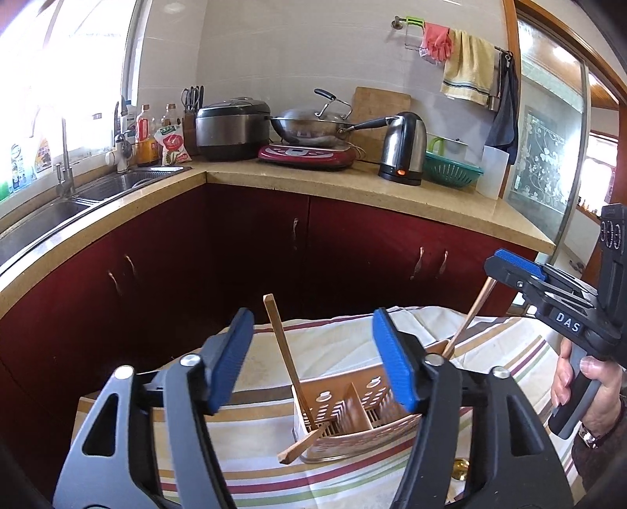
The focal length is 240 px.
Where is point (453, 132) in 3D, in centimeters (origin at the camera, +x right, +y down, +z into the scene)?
(65.9, -56.2, 89.1)

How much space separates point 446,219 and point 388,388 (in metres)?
0.463

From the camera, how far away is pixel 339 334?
45.2cm

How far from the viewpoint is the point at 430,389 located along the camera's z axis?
6.5 centimetres

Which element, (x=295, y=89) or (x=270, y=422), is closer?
(x=270, y=422)

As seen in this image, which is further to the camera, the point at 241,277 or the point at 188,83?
the point at 188,83

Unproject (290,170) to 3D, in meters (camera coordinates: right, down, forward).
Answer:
(-0.072, -0.254, 0.716)

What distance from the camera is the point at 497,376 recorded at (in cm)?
6.3

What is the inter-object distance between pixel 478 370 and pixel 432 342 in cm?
12.1

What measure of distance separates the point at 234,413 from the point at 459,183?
0.973 meters

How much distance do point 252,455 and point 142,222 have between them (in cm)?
55.3

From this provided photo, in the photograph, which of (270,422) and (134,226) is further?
(134,226)

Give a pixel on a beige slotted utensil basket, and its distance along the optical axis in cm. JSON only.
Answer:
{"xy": [353, 411], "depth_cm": 21.2}

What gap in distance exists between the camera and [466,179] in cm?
75.0

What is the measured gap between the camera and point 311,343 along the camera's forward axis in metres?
0.427

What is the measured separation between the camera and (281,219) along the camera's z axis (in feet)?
2.327

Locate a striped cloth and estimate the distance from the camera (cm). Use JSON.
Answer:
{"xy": [243, 427], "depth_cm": 25.8}

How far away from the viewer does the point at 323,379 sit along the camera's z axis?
0.199 m

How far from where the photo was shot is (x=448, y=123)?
87.8cm

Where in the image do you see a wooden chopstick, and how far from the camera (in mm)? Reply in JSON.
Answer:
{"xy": [284, 352], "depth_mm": 155}
